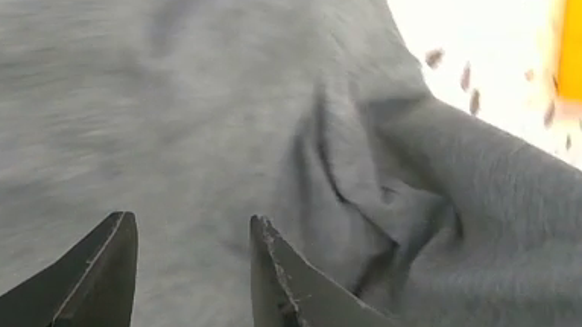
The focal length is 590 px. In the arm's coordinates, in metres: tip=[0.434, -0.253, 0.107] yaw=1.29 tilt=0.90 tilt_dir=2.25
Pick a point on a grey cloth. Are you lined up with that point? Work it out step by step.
Grey cloth: at (101, 23)
Going straight down, the gripper lands at: (68, 171)
Gap right in the image ≈ 0.012 m
Gap up in the image ≈ 0.052 m
Image right, in the arm's axes = (cos(yaw), sin(yaw)) = (cos(1.29), sin(1.29)) = (0.277, 0.961)
Image up, in the arm's axes = (-sin(yaw), cos(yaw)) = (-0.961, 0.277)
Move = gap right · image right + gap up · image up = 0.012 · (0.277, 0.961) + 0.052 · (-0.961, 0.277) = (-0.047, 0.026) m
Target = tip + move = (0.434, -0.253) + (-0.047, 0.026) = (0.387, -0.227) m
Distance to move = √((-0.047)² + 0.026²) = 0.054 m
Lined up (within 0.02 m)? 0.054 ≥ 0.02, so no
